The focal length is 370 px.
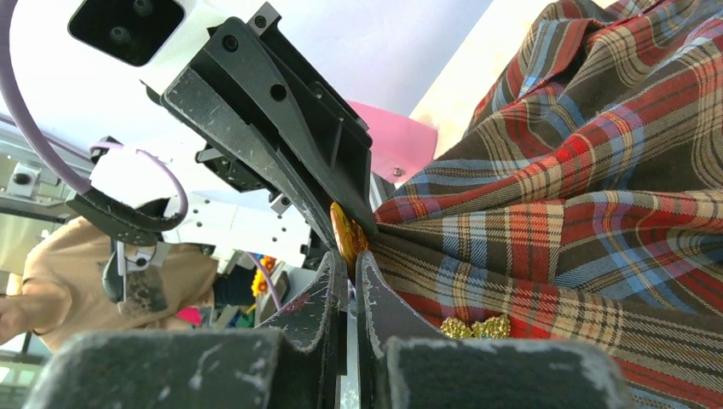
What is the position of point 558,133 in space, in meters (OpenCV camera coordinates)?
(0.147, -0.055, 0.274)

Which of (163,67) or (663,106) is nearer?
(163,67)

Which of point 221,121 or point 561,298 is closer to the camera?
point 561,298

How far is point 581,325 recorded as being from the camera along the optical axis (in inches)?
6.14

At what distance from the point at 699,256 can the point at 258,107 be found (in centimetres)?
24.4

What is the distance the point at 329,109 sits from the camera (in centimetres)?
21.0

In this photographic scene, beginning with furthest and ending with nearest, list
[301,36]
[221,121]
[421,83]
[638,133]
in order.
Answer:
[421,83] > [301,36] > [638,133] > [221,121]

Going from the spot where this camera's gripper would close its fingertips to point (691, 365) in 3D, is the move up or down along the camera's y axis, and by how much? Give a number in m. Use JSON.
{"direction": "down", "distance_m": 0.044}

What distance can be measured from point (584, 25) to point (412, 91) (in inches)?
18.61

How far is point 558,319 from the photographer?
0.158 metres

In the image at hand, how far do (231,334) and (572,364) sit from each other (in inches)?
1.21

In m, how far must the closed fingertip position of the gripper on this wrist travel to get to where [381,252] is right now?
0.031

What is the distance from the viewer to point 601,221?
0.184 metres

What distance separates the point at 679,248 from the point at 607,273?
56 mm

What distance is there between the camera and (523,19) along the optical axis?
53.7cm

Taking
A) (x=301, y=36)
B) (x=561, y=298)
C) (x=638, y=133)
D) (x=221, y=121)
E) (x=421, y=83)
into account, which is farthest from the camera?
(x=421, y=83)

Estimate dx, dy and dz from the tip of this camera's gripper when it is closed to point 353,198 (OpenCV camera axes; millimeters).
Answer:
(0, -25, 18)

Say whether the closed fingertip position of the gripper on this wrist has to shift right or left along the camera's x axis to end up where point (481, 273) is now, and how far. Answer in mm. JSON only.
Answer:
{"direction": "right", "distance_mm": 58}

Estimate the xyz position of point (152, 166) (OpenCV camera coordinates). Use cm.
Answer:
(-22.3, -4.3, 39.0)

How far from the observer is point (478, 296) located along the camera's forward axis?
168 mm

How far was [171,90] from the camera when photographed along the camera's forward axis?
0.176 meters

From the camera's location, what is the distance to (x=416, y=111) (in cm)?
71.3

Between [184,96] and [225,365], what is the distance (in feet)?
0.581

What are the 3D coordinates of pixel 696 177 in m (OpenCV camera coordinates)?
(0.211, -0.018, 0.229)

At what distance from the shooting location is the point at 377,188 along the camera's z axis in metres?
0.736

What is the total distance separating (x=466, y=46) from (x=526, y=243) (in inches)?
22.24

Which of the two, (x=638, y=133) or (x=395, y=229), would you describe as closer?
(x=395, y=229)
